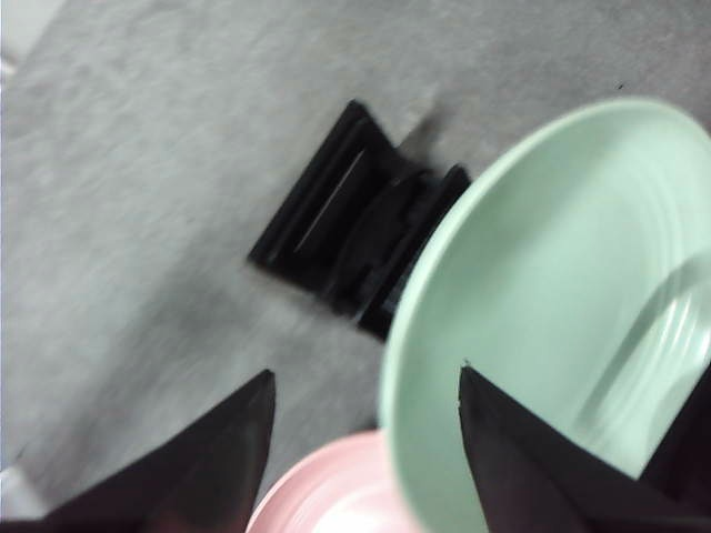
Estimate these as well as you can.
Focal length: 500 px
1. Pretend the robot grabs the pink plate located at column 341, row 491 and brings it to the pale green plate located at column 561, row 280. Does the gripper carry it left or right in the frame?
right
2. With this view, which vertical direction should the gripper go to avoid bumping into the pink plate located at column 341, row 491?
up
